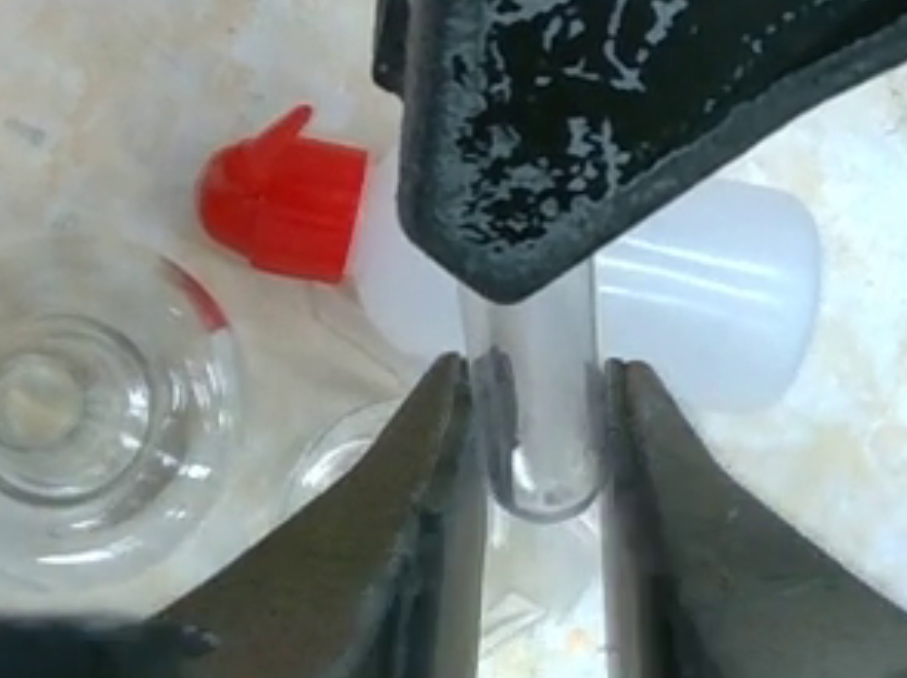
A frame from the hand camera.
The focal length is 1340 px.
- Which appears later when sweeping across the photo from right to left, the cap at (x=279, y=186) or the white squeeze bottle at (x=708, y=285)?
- The cap.
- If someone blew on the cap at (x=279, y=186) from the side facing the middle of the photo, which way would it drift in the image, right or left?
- Left.
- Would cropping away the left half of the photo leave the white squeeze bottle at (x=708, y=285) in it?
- Yes.
